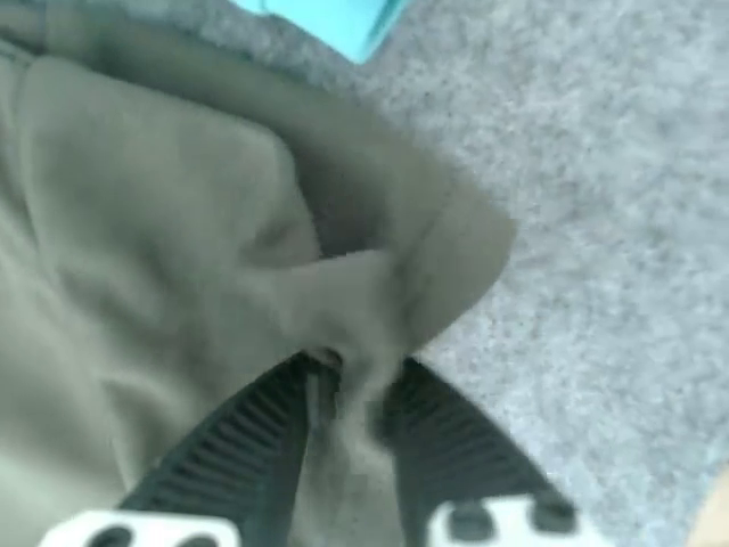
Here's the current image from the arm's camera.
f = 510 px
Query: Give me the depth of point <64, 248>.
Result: 4.3 in
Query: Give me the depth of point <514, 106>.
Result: 4.2 in
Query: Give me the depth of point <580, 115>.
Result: 4.2 in
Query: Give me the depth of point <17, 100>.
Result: 4.1 in
